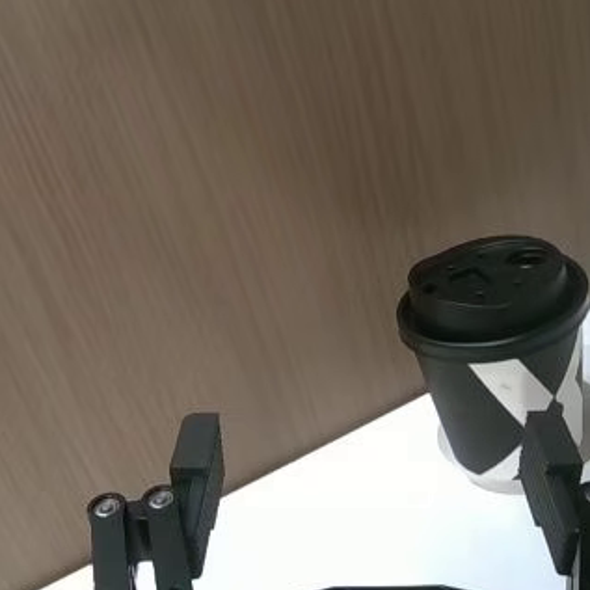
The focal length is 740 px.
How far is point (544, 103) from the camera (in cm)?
43.0
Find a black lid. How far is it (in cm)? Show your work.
Location: (494, 291)
Opposite edges: (398, 306), (586, 278)
Span in the image = sqrt((586 - 398)**2 + (306 - 278)**2) = 190 px
True span ~ 8.6 cm
Depth = focal length * true span / span in the image = 740 * 8.6 / 190 = 33.5 cm
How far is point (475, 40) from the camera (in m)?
0.399
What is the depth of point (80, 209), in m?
0.340
